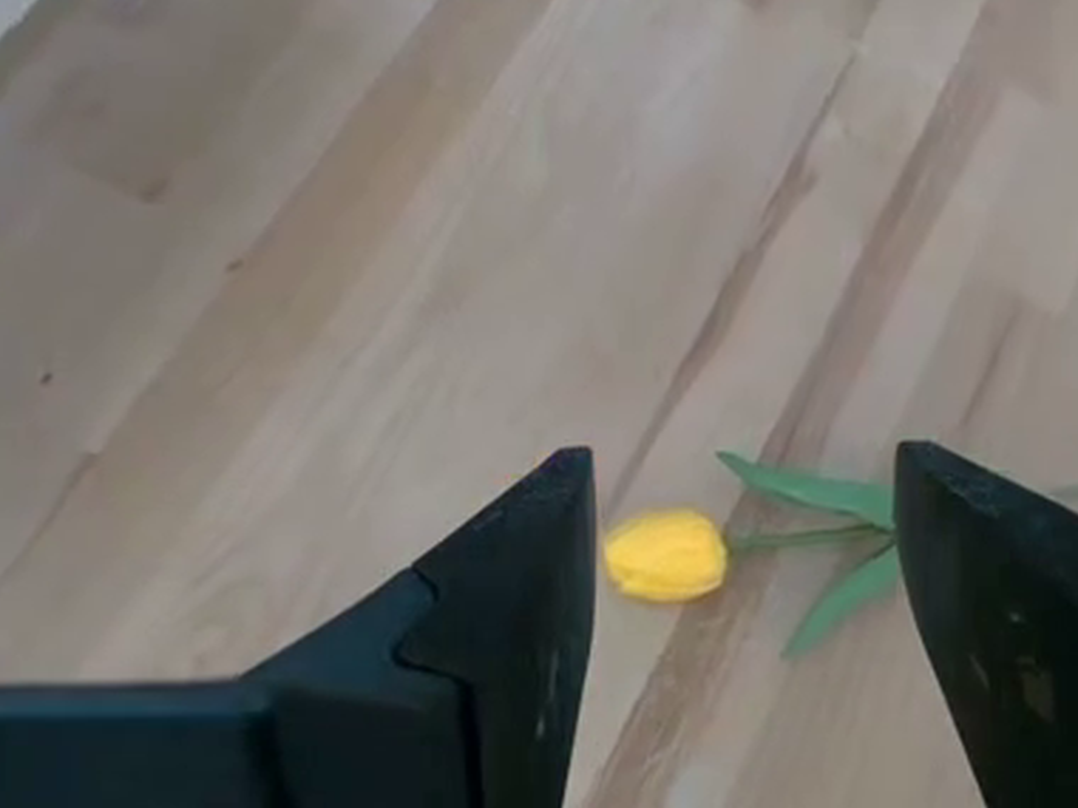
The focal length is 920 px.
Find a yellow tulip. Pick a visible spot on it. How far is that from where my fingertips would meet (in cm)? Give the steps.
Where the fingertips would meet: pixel (738, 473), depth: about 11.0 cm
Yellow tulip: pixel (662, 548), depth: about 34.1 cm
Ahead = object depth - fingertip depth = 34.1 - 11.0 = 23.1 cm
Right of the fingertips: about -0.7 cm
Down from the fingertips: about 6.8 cm
Straight-line distance = sqrt(ahead^2 + right^2 + down^2) = sqrt(23.1^2 + (-0.7)^2 + 6.8^2) = 24.1 cm
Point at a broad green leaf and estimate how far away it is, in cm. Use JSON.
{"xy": [858, 500], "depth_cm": 37.9}
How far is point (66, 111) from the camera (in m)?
0.408
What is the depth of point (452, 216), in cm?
40.9
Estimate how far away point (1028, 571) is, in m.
0.074
